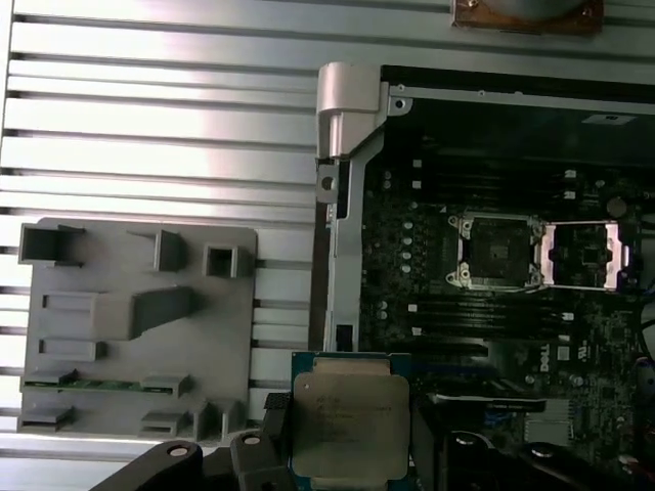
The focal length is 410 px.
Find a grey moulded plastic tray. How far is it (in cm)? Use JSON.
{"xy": [139, 329], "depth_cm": 27.2}
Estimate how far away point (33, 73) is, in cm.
41.3
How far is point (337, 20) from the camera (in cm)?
42.1
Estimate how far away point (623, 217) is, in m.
0.397
